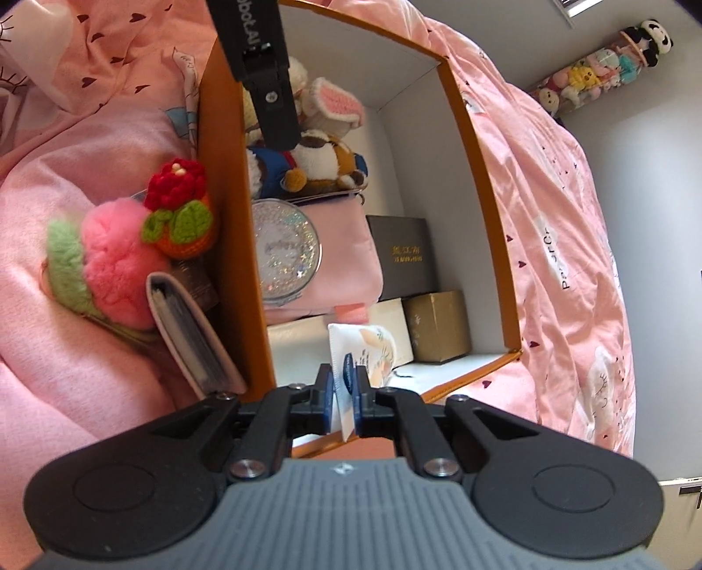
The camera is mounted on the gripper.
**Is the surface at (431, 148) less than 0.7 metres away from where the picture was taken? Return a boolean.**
True

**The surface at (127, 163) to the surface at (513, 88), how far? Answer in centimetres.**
About 95.7 centimetres.

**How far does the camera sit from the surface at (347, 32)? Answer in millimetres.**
213 millimetres from the camera.

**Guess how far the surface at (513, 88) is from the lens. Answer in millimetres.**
It's 707 millimetres away.

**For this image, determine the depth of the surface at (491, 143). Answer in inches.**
Somewhere near 17.7 inches.

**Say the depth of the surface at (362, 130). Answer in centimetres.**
Estimated at 33.1 centimetres.

